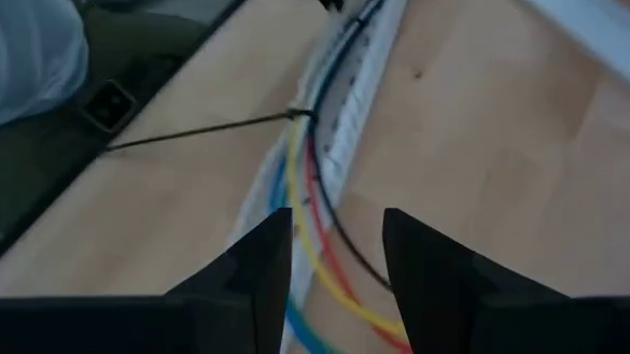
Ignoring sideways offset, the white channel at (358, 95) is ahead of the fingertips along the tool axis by 226 mm.
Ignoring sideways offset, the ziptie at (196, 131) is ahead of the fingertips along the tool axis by 252 mm.
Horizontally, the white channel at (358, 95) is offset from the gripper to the right.
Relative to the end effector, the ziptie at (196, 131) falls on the left.
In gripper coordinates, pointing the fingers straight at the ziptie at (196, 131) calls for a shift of 124 mm left and 40 mm down.
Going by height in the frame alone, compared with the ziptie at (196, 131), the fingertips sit lower.
